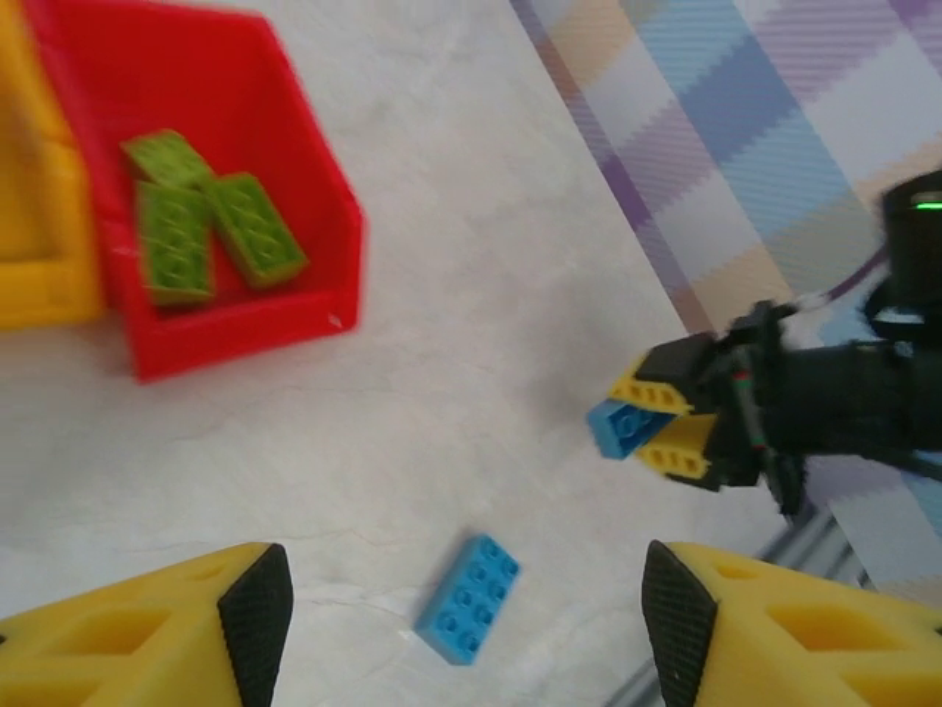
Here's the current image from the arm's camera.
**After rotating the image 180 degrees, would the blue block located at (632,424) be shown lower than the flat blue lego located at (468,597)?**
yes

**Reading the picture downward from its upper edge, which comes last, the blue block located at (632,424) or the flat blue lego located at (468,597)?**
the flat blue lego

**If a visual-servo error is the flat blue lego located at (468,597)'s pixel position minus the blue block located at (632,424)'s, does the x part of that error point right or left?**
left

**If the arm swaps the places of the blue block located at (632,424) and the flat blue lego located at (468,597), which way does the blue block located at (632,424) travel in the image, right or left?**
left

